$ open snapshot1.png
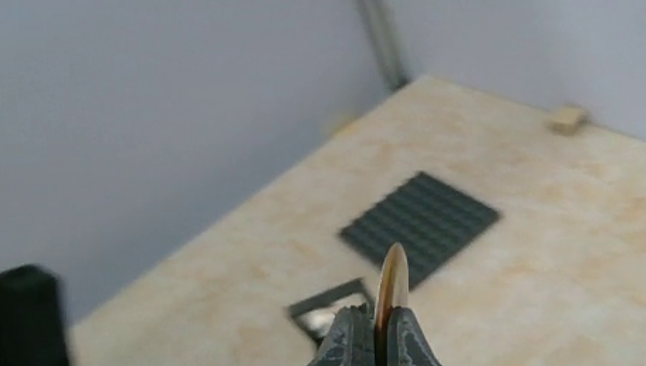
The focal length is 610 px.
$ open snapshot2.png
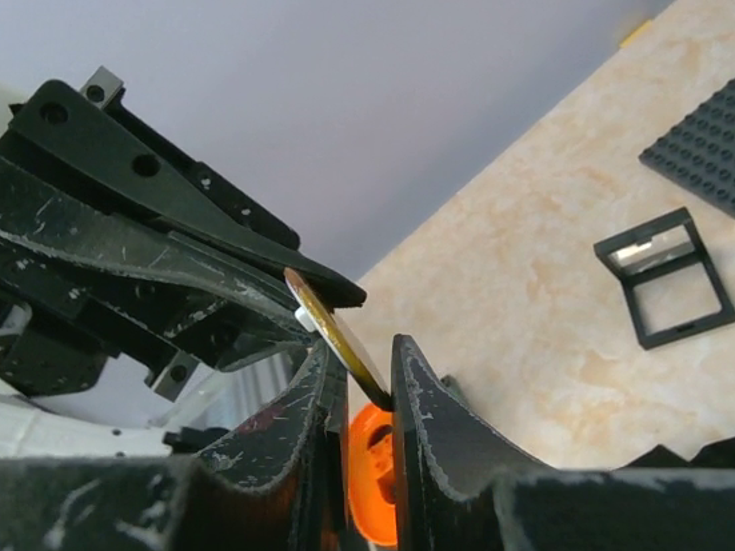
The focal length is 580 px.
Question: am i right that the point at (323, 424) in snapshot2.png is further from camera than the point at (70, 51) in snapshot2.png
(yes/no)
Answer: no

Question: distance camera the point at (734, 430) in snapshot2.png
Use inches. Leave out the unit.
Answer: 14.3

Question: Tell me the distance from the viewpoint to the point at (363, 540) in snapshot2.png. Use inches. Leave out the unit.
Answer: 19.5

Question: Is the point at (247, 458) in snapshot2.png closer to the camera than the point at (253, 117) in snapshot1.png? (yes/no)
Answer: yes

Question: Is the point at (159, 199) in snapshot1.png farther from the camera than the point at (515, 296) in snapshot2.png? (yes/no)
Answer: yes

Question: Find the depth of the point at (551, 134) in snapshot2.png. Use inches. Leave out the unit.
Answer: 26.1

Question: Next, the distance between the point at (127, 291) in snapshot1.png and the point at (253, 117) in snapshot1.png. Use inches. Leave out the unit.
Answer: 10.8

